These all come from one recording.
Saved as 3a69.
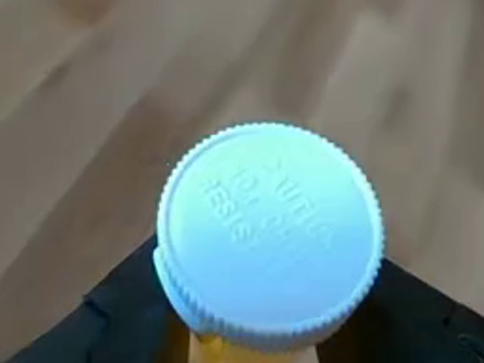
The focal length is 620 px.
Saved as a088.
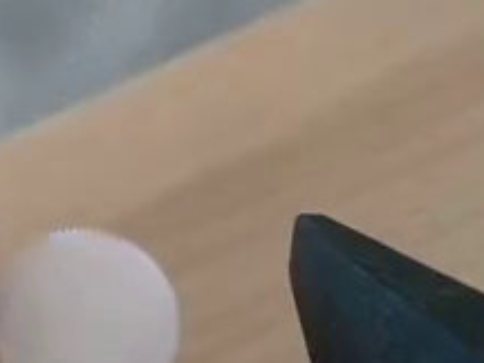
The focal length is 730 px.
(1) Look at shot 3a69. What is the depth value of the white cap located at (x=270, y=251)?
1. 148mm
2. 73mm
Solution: 2
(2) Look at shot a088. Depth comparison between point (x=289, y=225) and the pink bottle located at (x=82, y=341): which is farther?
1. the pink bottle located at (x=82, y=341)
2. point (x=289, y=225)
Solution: 2
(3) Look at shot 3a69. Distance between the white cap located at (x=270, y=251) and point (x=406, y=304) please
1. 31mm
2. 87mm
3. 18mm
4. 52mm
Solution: 3
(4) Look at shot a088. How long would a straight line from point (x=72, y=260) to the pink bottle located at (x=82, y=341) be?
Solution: 11mm
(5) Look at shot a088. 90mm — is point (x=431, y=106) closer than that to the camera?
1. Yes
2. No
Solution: 2
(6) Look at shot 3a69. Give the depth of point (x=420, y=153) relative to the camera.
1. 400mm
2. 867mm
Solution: 1
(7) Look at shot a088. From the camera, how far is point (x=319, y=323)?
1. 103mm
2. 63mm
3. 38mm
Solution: 1
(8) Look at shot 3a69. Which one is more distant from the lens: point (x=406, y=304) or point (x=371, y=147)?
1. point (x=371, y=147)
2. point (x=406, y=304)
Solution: 1
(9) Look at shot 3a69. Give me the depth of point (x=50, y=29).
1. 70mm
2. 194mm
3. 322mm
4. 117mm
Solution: 3
